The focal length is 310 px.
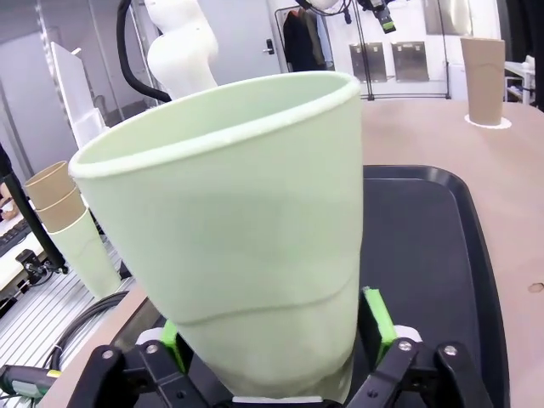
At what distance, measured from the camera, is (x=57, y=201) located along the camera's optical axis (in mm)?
396

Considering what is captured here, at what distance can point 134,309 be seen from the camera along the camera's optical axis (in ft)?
0.80

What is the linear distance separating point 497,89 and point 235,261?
22.04 inches

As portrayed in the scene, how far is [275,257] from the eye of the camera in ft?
0.23

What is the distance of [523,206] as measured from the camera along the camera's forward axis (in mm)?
248

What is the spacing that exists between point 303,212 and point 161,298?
0.05m

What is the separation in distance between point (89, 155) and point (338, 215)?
0.08 metres

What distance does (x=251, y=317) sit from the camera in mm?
80

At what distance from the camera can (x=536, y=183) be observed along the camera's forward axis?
0.27 meters

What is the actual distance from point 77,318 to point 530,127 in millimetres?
885

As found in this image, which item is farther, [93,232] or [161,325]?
[93,232]

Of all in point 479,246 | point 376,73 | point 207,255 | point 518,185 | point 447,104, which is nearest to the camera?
point 207,255

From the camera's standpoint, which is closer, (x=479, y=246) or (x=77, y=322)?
(x=479, y=246)

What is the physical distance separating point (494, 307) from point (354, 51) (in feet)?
11.88

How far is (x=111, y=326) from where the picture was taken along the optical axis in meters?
0.23

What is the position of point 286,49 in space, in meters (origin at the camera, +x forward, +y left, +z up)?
(3.253, -0.136, 1.869)

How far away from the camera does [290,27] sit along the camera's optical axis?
3036 millimetres

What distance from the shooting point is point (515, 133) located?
1.321 ft

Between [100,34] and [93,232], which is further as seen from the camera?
[100,34]

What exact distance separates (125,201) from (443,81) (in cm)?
388.6

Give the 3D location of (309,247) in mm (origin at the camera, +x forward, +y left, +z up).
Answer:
(71, -8, -8)

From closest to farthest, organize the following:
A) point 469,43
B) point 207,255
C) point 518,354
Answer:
point 207,255
point 518,354
point 469,43

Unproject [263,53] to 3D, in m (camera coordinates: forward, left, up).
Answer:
(3.471, 0.138, 1.931)
